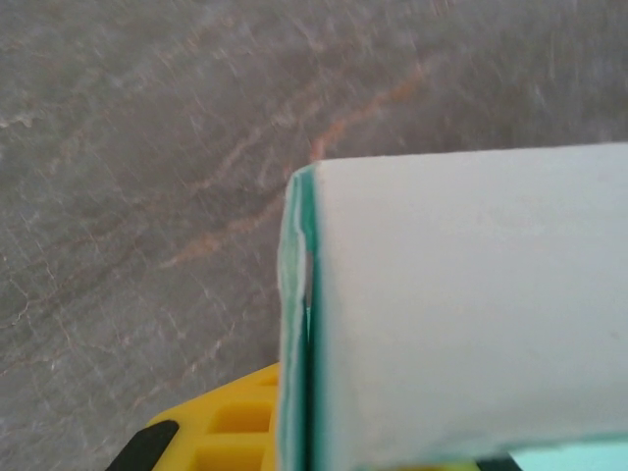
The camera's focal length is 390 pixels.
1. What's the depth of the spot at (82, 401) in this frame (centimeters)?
approx. 19 centimeters
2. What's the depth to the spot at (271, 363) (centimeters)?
approx. 19 centimeters
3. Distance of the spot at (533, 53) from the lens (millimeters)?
approx. 214 millimeters
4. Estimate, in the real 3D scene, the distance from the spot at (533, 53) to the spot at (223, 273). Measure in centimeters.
approx. 21 centimeters
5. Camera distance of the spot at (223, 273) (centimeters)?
approx. 20 centimeters
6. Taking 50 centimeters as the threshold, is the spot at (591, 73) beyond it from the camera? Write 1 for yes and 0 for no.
0
